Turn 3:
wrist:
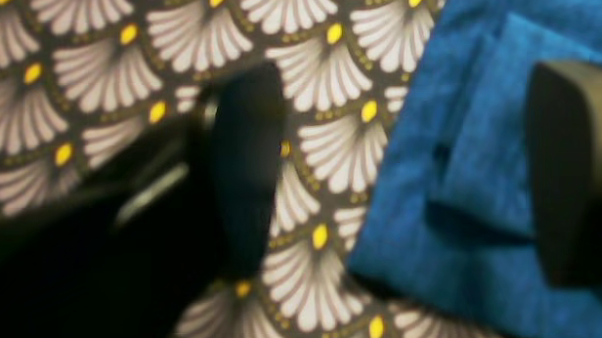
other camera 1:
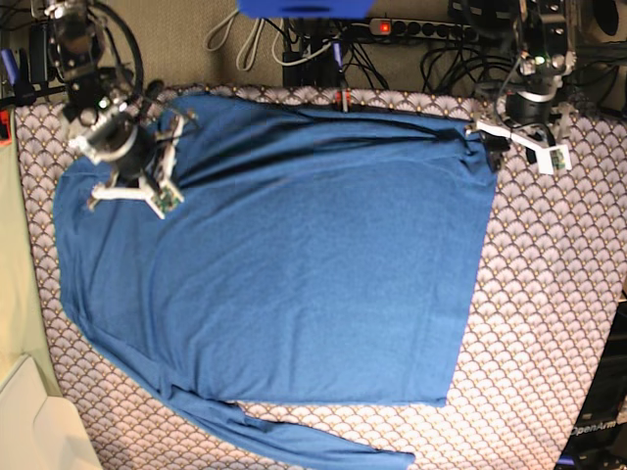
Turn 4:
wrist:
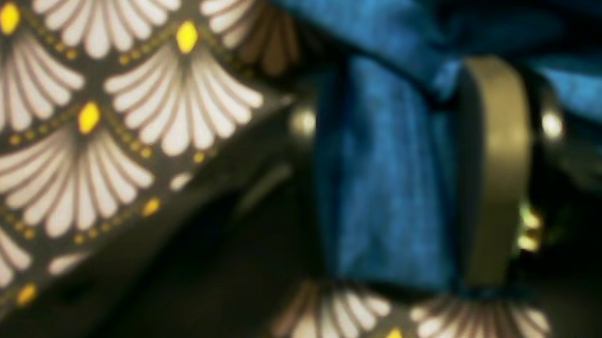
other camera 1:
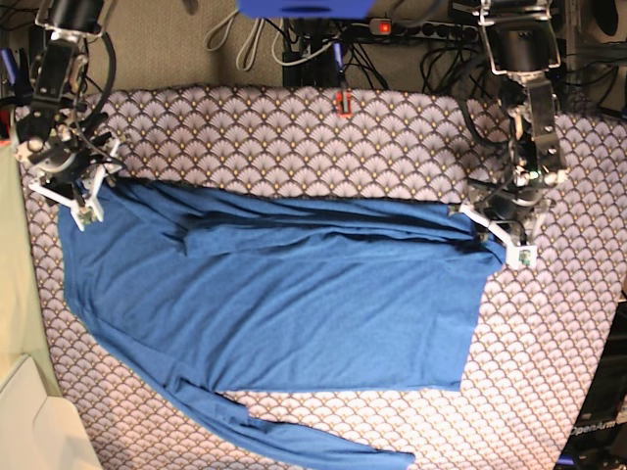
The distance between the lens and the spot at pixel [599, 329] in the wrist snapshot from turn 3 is 139 mm.
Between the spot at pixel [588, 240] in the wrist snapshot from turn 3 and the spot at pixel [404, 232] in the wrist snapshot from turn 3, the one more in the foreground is the spot at pixel [588, 240] in the wrist snapshot from turn 3.
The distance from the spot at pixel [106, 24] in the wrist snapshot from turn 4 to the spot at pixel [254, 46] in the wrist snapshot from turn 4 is 33 mm.
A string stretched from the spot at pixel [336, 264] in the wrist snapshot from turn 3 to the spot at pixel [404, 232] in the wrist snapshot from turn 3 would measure 22 mm.
